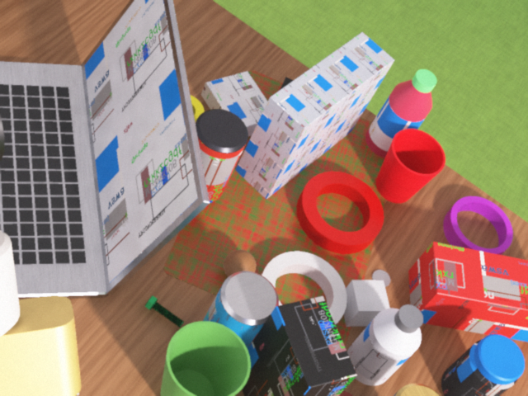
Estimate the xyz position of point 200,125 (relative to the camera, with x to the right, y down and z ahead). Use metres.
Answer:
(-0.076, -0.086, 1.177)

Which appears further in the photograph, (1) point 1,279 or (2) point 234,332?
(2) point 234,332

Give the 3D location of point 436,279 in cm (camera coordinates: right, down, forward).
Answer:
(21.2, 10.0, 121.3)

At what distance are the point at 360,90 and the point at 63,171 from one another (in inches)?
15.30

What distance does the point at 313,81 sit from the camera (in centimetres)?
122.2

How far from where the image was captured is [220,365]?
3.622 feet

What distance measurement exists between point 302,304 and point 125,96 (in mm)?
352

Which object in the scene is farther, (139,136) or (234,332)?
(139,136)

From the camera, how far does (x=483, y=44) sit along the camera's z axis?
2612 mm

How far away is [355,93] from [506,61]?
146.7cm

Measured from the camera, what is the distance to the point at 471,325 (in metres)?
1.266

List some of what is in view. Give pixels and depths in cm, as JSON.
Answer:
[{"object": "coin", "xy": [381, 276], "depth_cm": 128.5}]

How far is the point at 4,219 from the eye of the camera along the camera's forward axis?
1156 millimetres

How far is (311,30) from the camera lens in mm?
2446

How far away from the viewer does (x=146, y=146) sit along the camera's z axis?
112.8cm

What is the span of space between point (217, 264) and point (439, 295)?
0.904ft

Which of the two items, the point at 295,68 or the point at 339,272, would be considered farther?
the point at 295,68

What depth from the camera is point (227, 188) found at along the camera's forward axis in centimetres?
129.2
